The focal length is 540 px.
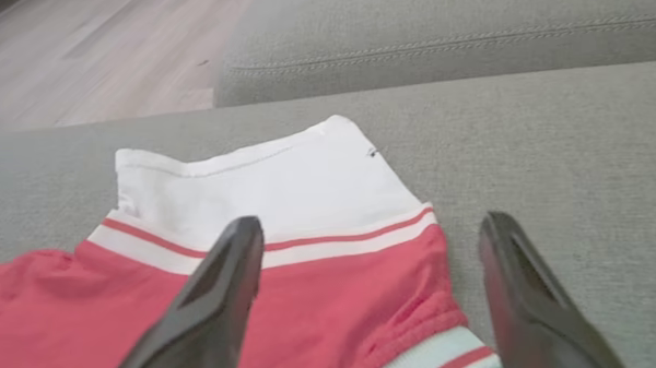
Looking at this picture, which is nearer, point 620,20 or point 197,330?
point 197,330

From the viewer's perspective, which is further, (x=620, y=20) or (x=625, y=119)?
(x=620, y=20)

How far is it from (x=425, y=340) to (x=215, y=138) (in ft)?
0.698

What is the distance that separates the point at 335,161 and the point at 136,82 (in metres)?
1.307

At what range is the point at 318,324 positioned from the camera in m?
0.191

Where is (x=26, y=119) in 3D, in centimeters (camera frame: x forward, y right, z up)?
(143.3, -77.2, 16.5)

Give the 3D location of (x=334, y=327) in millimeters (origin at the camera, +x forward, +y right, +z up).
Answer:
(186, 2, -50)

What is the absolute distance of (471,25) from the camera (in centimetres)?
46.5

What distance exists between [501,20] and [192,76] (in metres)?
1.062

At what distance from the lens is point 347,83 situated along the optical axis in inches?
19.67

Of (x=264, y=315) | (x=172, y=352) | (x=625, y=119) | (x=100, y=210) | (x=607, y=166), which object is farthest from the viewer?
(x=100, y=210)

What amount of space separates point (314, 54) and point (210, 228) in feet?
0.978

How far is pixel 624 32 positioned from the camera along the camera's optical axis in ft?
1.390

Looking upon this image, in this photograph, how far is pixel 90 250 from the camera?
0.812ft

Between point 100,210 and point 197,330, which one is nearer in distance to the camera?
point 197,330

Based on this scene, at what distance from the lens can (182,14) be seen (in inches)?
70.98

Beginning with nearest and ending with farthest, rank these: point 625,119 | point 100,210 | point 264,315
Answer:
point 264,315, point 625,119, point 100,210

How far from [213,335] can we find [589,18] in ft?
1.482

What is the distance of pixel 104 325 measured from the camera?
221 mm

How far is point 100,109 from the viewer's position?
136.9 centimetres

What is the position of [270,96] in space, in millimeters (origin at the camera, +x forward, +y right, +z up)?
(524, -55, 84)

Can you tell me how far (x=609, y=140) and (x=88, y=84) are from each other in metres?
1.514

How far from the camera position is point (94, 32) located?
73.75 inches
